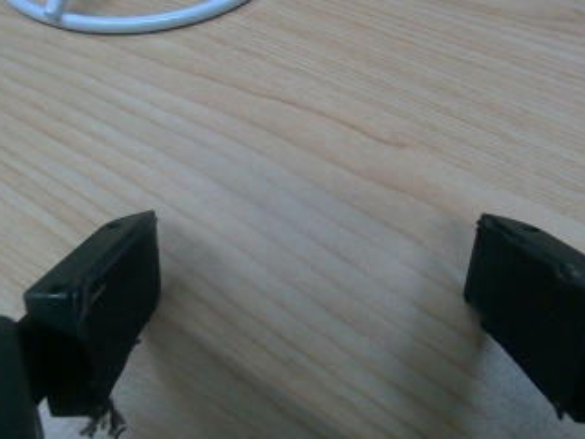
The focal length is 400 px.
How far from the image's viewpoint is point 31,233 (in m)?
0.138

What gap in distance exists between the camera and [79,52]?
0.176 meters

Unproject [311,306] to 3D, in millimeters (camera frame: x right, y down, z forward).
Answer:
(6, 27, 125)

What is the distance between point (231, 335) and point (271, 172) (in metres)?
0.060

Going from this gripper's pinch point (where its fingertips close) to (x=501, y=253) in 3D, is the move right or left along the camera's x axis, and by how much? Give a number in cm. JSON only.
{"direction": "right", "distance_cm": 4.0}

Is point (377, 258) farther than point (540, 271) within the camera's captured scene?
Yes

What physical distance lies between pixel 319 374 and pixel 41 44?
189 millimetres

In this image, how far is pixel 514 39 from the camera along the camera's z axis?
17.8 centimetres

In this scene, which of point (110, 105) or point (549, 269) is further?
point (110, 105)

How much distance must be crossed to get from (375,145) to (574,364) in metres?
0.101

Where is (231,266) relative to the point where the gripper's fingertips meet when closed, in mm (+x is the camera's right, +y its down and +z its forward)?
(-24, 9, 18)

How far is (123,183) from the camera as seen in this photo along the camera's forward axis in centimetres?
14.6

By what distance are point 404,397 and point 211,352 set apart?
0.189 ft

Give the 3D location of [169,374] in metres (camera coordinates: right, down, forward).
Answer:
(-0.037, 0.046, 0.117)

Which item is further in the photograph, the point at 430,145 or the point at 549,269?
the point at 430,145

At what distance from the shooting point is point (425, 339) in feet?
0.398

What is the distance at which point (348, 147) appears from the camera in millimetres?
152

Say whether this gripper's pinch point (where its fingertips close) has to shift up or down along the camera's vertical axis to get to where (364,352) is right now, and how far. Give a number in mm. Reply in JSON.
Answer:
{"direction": "down", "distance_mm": 33}

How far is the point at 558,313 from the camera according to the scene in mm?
70

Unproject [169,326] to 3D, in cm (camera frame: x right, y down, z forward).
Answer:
(-3.9, 3.3, 12.3)

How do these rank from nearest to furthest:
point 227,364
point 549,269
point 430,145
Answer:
point 549,269 → point 227,364 → point 430,145

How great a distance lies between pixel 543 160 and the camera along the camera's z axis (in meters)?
0.149

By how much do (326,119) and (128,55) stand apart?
0.311ft

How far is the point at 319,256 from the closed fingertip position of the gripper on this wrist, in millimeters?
21

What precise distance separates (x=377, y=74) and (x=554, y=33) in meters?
0.083

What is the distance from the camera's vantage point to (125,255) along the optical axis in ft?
0.269

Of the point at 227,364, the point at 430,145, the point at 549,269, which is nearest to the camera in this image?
the point at 549,269
